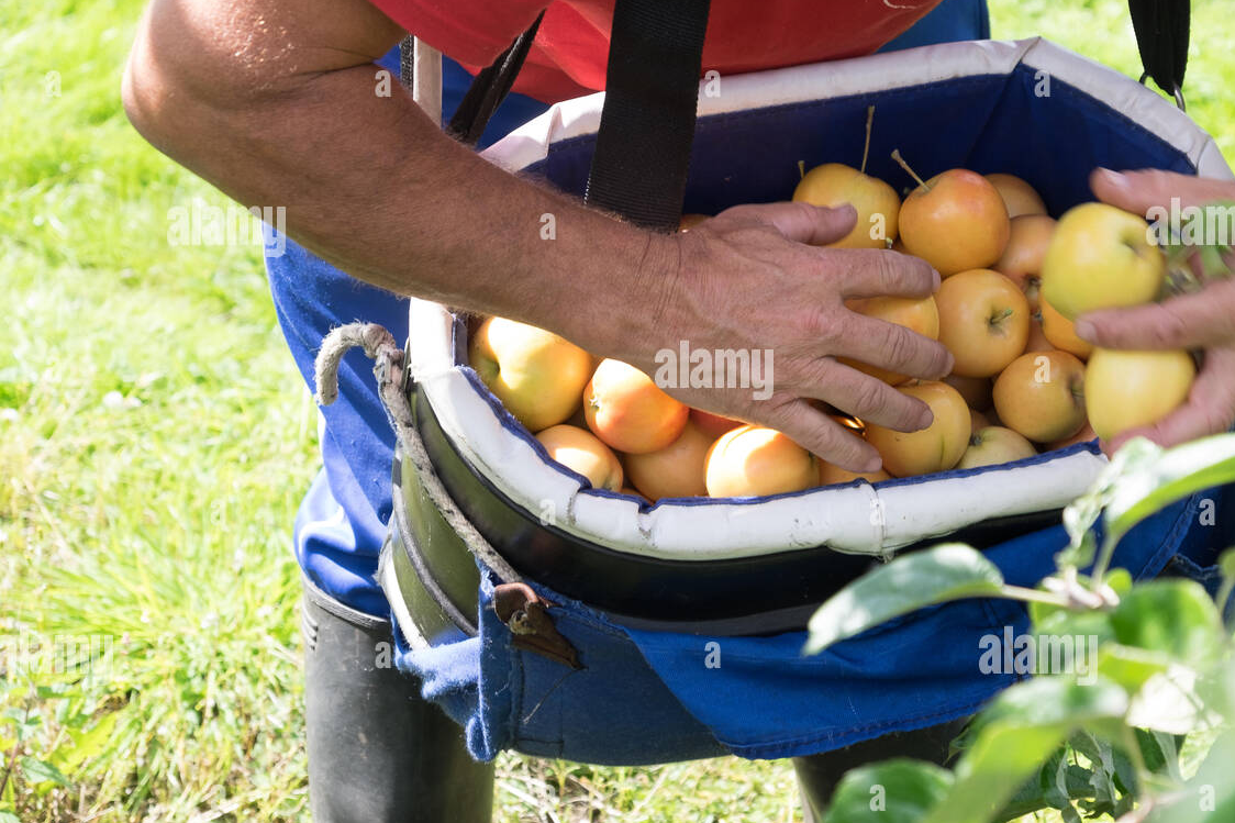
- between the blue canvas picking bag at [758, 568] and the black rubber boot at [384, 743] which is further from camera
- The black rubber boot.
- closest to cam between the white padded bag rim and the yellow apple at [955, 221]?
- The white padded bag rim.
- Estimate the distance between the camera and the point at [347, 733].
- About 139.7cm.
